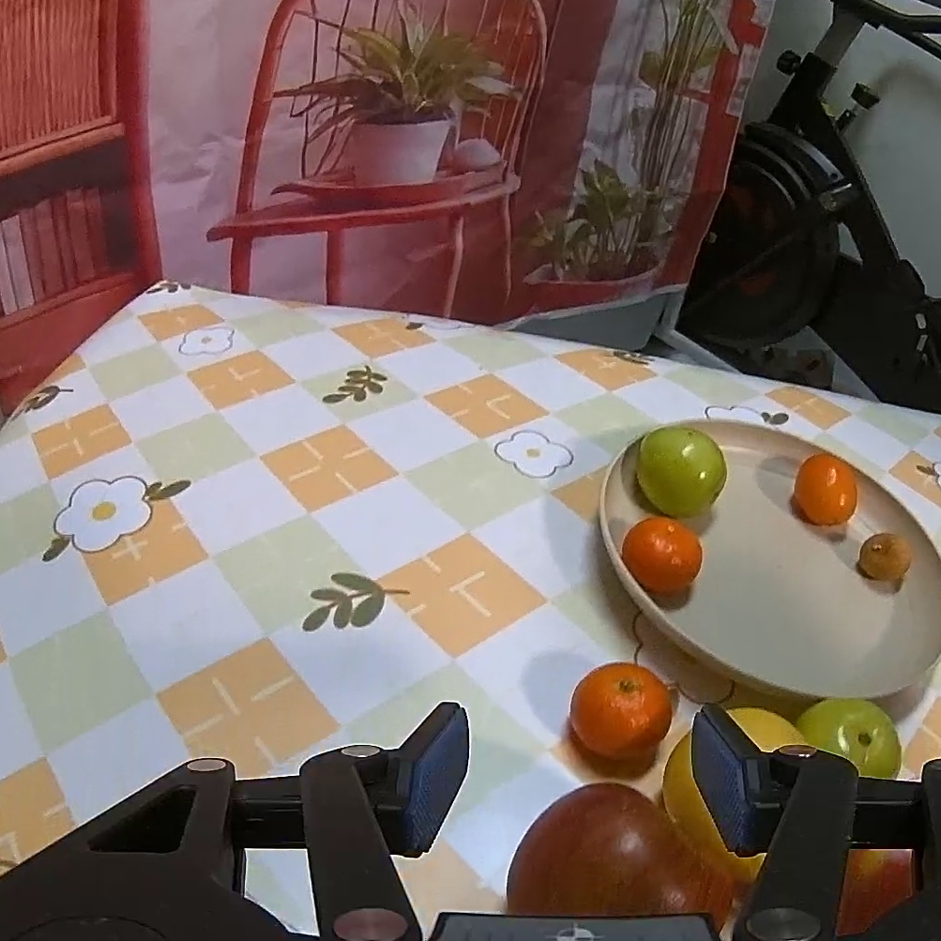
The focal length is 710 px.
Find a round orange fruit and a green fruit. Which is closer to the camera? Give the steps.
Round orange fruit: pixel (660, 553), depth ~ 31.4 cm
Green fruit: pixel (681, 468), depth ~ 34.8 cm
Compare the depths: 31.4 < 34.8
Closer: round orange fruit
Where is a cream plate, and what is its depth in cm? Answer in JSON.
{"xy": [780, 608], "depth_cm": 34.1}
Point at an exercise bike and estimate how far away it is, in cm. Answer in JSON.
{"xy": [775, 273], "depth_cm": 131.6}
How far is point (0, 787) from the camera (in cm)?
19.2
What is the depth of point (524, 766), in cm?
25.9
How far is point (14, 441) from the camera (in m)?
0.317
